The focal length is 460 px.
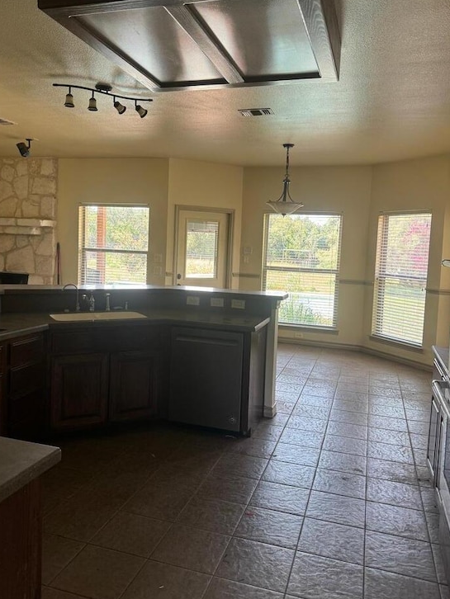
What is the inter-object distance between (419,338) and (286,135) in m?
3.14

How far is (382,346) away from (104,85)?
16.3 ft

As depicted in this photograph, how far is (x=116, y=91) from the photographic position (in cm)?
368

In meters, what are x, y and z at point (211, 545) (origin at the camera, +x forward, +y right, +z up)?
(2.40, -0.07, -1.25)

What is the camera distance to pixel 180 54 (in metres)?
2.37

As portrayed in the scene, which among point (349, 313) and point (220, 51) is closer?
point (220, 51)

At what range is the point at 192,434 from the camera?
3748mm

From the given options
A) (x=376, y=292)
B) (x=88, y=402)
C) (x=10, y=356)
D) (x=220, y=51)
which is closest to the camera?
(x=220, y=51)

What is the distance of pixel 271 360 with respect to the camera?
4.13m

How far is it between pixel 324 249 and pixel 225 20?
5.27 m

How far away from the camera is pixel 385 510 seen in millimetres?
2812

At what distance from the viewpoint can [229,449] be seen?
3.51 meters

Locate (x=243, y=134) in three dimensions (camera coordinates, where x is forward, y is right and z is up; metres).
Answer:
(4.95, 0.20, 1.79)

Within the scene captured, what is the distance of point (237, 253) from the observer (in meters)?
7.28

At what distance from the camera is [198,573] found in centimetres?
220

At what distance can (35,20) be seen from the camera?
2478 mm

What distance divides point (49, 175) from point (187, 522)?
5.82 meters

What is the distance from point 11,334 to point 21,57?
185cm

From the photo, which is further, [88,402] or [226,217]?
[226,217]

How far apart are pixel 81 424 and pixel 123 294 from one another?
122 cm

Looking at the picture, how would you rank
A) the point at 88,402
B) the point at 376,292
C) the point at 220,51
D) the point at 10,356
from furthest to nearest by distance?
the point at 376,292 > the point at 88,402 > the point at 10,356 > the point at 220,51

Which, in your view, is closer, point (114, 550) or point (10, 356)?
point (114, 550)

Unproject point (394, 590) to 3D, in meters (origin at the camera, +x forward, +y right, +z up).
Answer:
(2.16, 0.76, -1.31)
